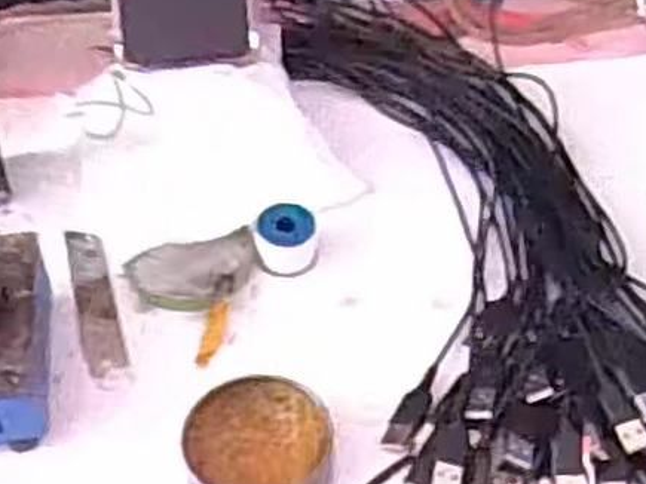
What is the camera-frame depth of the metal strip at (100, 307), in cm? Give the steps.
Opposite edges: (80, 232), (112, 382)
Real span across the line of sight ~ 7.6 cm
Apparent span = sqrt((112 - 80)**2 + (382 - 232)**2) = 153 px
Focal length ~ 1080 px
Distance = focal length * real span / apparent span = 1080 * 7.6 / 153 = 53.6 cm
